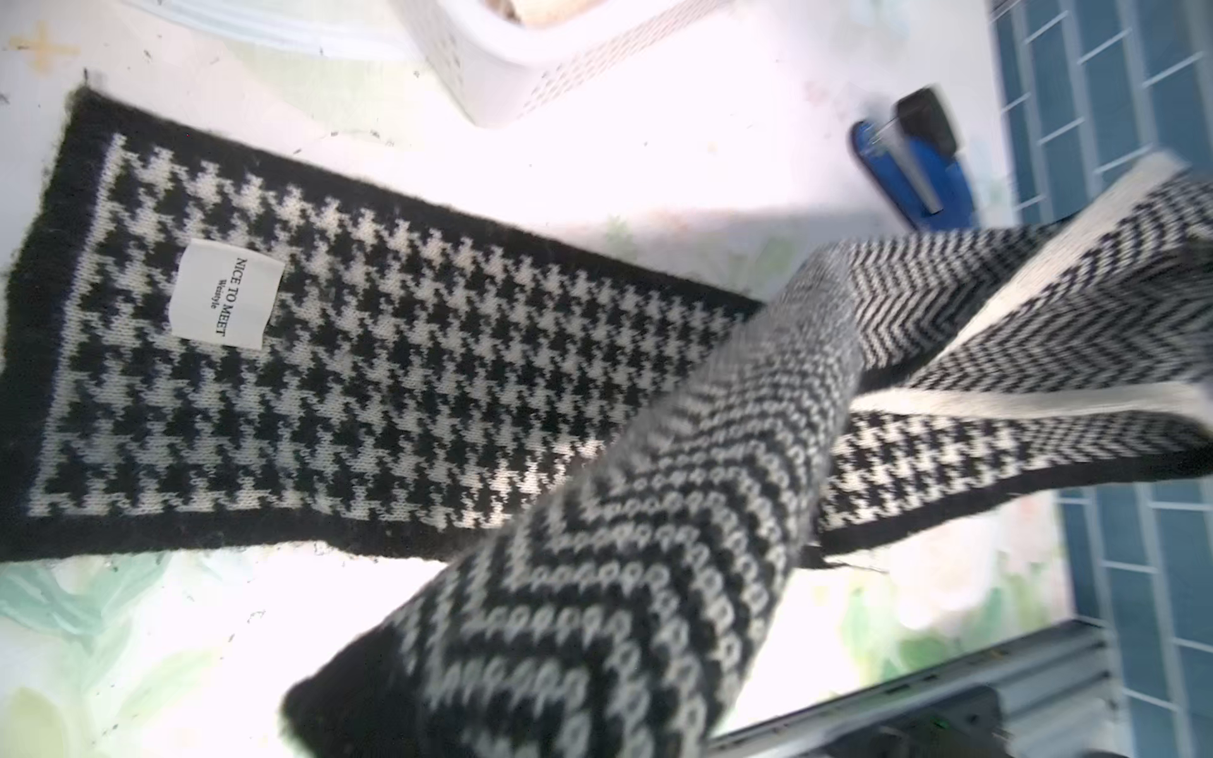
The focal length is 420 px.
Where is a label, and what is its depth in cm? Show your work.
Location: (225, 299)
Edges: (213, 343), (235, 246)
Size in pixels = √((235 − 213)² + (343 − 246)²) = 99 px
Physical size ≈ 4.7 cm
Depth = focal length × physical size ÷ size in pixels = 420 × 4.7 ÷ 99 = 19.9 cm
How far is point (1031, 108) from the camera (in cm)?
50.3
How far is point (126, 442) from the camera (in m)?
0.193
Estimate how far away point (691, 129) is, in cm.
32.5
